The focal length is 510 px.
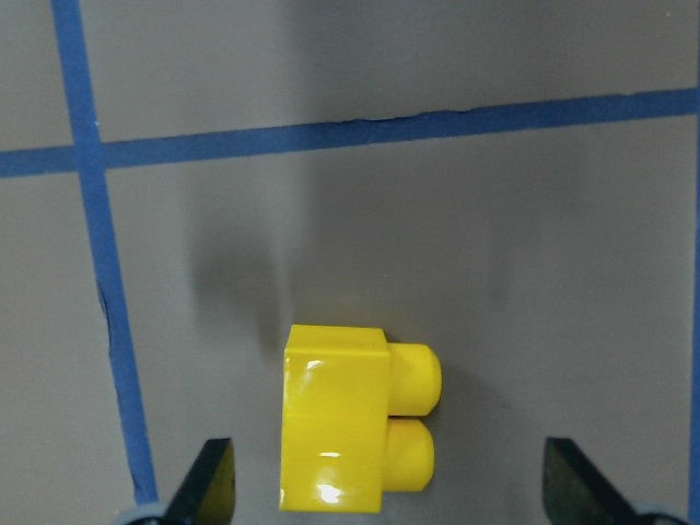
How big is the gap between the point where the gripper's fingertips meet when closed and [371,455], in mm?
8

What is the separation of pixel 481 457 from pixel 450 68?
15.0cm

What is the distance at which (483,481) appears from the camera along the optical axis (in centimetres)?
20.6

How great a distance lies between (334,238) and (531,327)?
0.273 feet

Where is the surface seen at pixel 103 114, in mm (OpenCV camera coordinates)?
(-87, -51, 175)

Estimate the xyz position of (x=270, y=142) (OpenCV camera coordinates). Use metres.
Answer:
(-0.030, -0.042, 0.178)

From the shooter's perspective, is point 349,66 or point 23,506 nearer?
point 349,66

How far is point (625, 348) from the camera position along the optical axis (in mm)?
198

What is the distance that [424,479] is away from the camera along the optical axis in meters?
0.18

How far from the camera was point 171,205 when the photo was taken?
0.598 ft

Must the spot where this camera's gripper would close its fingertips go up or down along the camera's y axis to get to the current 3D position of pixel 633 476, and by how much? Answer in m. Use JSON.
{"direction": "down", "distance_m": 0.030}

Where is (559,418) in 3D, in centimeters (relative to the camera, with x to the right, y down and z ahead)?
(8.2, 6.3, 20.2)

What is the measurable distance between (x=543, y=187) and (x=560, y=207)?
0.01m

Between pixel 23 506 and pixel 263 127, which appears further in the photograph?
pixel 23 506

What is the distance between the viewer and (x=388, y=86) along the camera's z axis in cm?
17.6

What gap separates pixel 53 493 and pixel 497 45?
0.786 ft

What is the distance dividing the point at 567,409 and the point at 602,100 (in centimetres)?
11.9

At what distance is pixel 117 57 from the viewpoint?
6.76 inches

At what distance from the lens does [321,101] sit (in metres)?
0.18

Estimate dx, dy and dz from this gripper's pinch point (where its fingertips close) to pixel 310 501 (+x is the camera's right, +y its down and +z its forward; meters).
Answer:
(-0.026, 0.019, 0.002)

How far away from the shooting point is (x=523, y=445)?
20.4 centimetres

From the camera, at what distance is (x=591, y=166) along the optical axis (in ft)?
0.60

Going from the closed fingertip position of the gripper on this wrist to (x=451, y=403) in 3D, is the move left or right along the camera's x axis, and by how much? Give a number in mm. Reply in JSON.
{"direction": "right", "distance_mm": 26}

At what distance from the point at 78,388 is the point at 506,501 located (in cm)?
17.6
